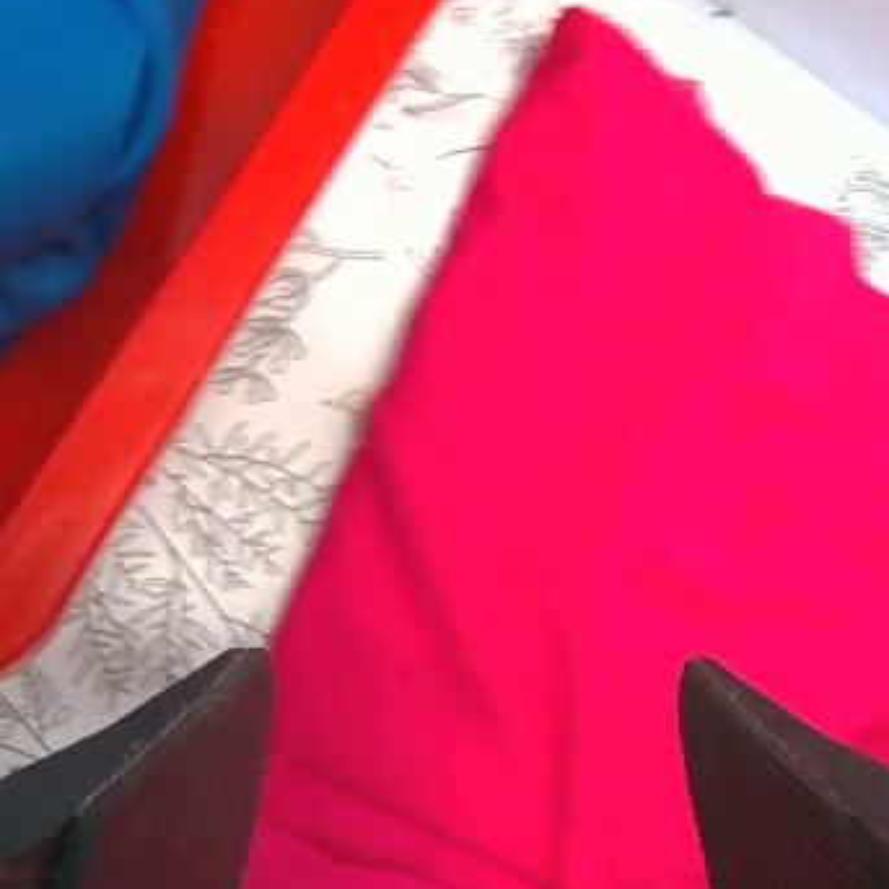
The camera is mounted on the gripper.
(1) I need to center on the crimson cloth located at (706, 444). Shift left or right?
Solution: right
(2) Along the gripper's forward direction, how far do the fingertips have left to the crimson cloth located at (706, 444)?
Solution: 4 inches
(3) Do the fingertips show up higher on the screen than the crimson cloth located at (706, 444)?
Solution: no
